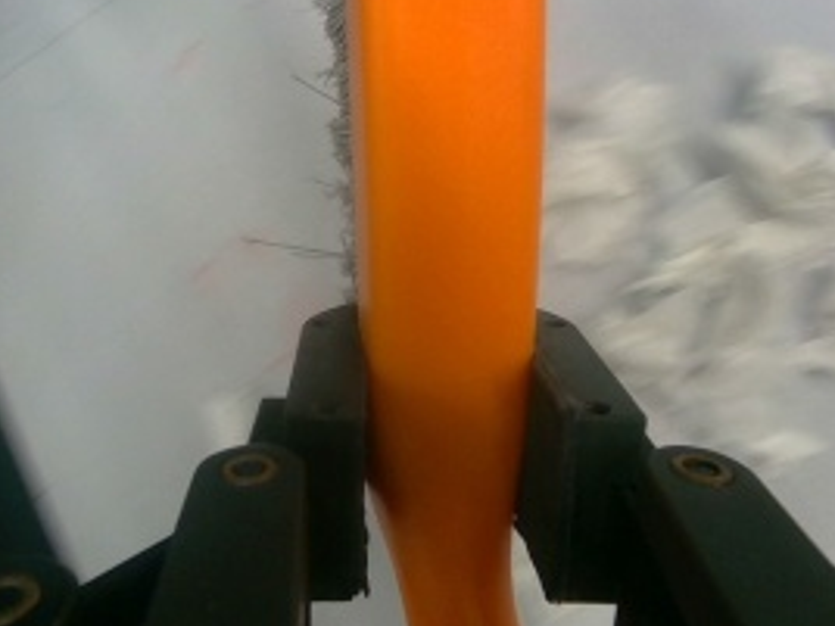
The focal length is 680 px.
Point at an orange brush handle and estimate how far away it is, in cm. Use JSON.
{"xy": [443, 20], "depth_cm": 7.5}
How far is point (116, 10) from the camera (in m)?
0.253
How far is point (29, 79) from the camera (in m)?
0.255
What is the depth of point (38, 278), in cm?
24.1
